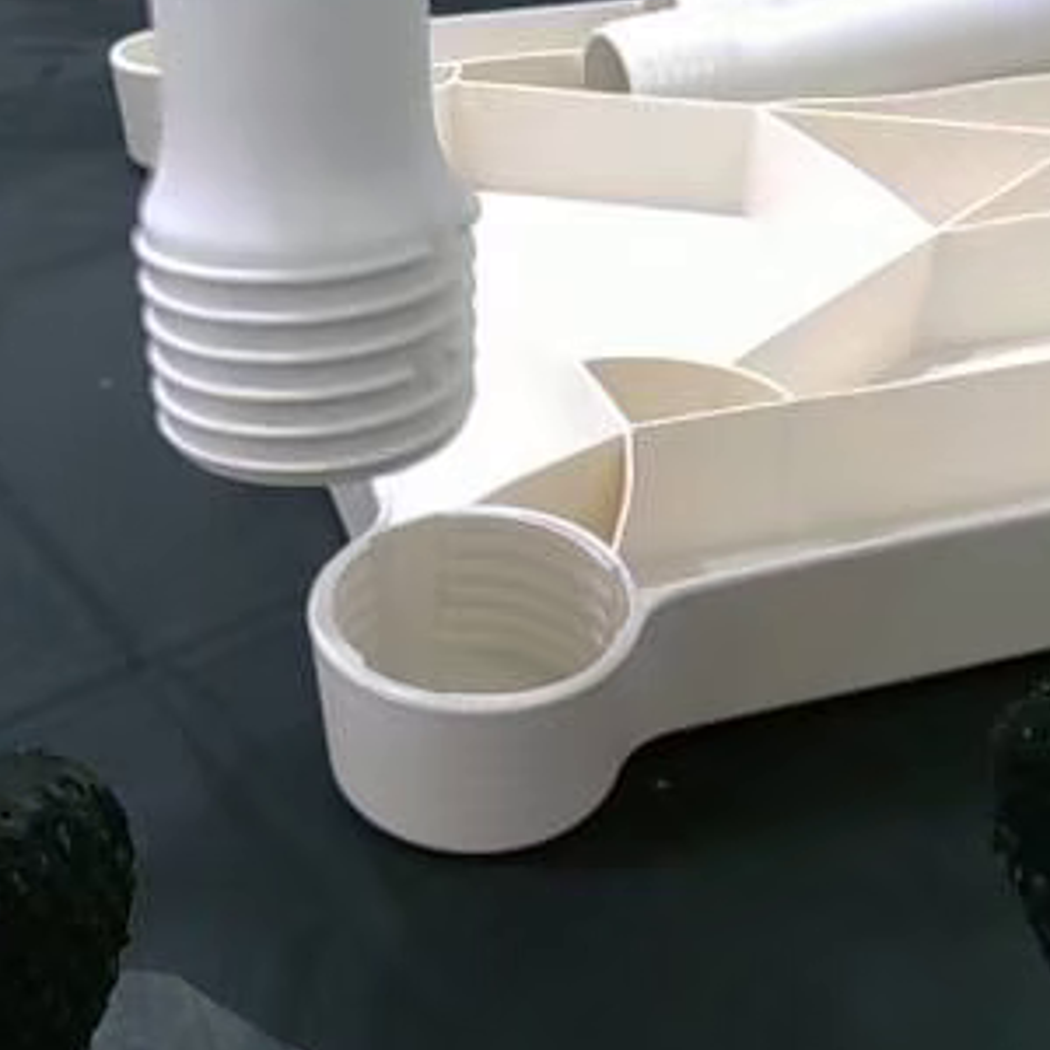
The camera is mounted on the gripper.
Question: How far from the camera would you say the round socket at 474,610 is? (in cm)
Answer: 25.9 centimetres or so.

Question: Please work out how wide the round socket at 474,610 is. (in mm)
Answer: I'd estimate 51 millimetres.

